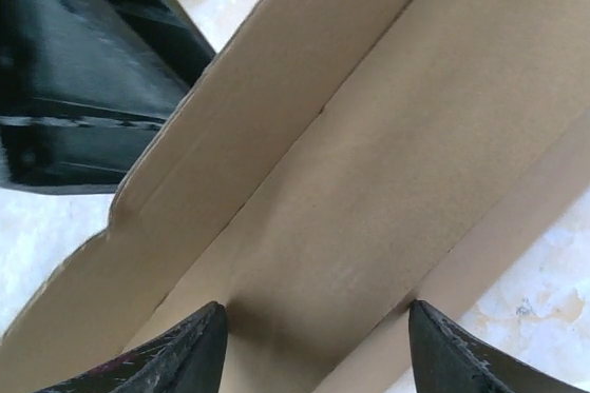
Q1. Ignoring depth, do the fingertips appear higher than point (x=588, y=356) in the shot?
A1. yes

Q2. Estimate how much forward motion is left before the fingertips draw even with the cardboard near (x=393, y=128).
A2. 36 mm

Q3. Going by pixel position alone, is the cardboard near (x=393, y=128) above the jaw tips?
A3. yes

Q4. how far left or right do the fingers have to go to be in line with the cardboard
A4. 23 mm right

